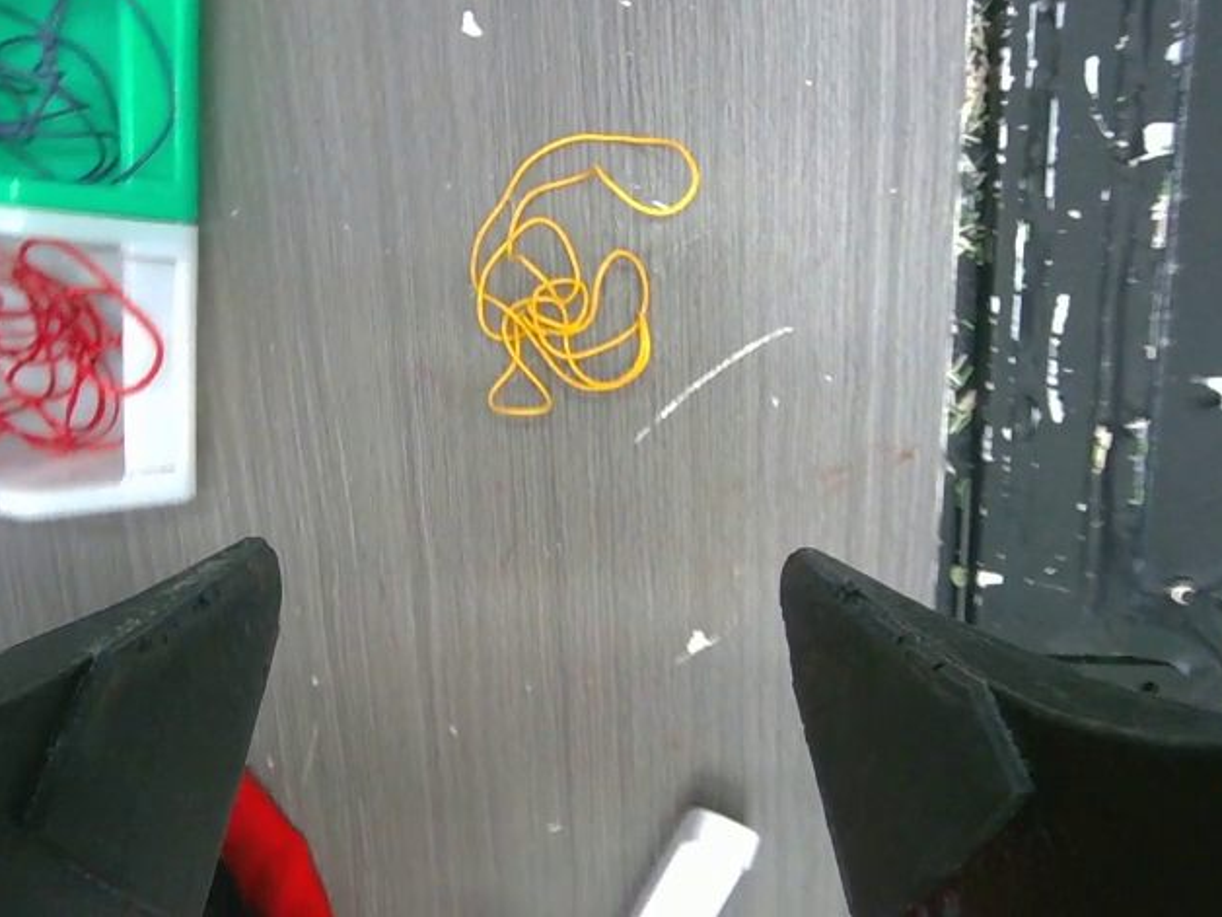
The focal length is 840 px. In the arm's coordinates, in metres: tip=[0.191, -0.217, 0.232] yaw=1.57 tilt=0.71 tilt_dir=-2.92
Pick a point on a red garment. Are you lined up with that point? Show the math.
Red garment: at (263, 849)
Spot straight below the gripper: (630, 404)
Gap right in the image ~ -0.181 m
Gap up in the image ~ -0.231 m
Image right, in the arm's axes = (cos(yaw), sin(yaw)) = (cos(1.57), sin(1.57)) = (0.001, 1.000)
Image up, in the arm's axes = (-sin(yaw), cos(yaw)) = (-1.000, 0.001)
Move = gap right * image right + gap up * image up = -0.181 * (0.001, 1.000) + (-0.231) * (-1.000, 0.001) = (0.231, -0.181) m
New position = tip + move = (0.191, -0.217) + (0.231, -0.181) = (0.422, -0.398) m
Distance to move = sqrt(0.231**2 + (-0.181)**2) = 0.293 m
Lined up (within 0.02 m)? 0.293 >= 0.02, so no
